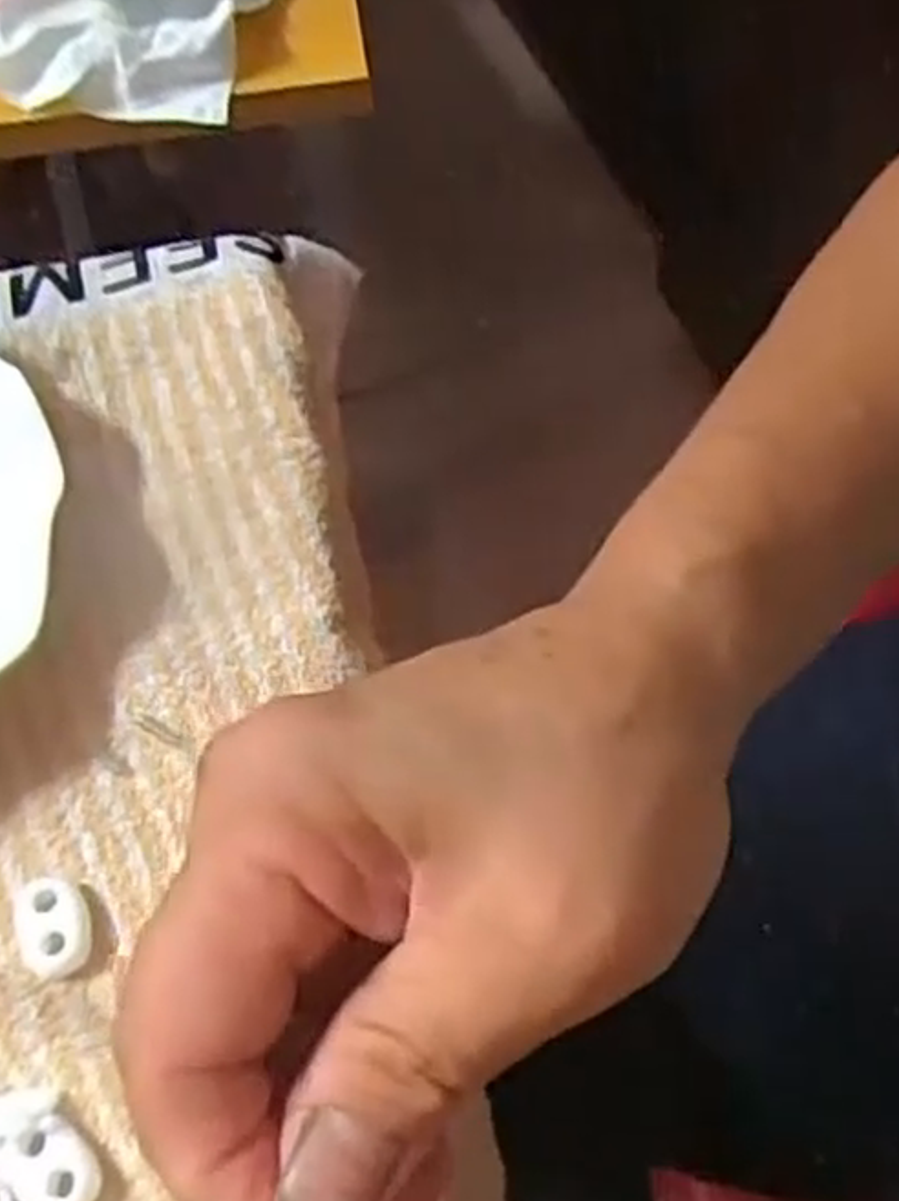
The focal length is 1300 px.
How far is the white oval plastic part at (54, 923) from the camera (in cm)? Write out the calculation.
Edge pixels: (53, 877), (53, 980)
Real size ≈ 2.3 cm
Size in pixels = 980 - 877 = 103 px
Distance from the camera = focal length * real size / size in pixels = 1300 * 2.3 / 103 = 29.0 cm
